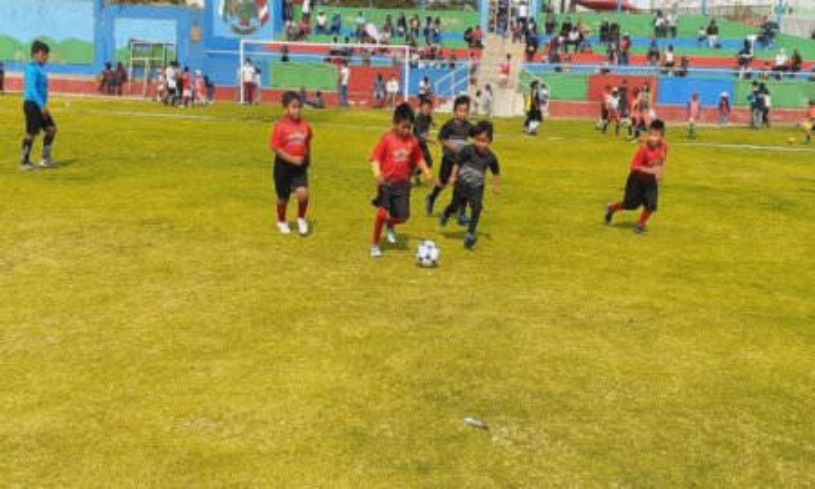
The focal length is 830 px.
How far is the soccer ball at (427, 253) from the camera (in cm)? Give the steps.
Edge pixels: (427, 239), (427, 267)
Physical size ≈ 34.0 cm
Size in the image = 267 − 239 = 28 px
Distance = focal length × physical size / size in the image = 830 × 34.0 / 28 = 1007.9 cm
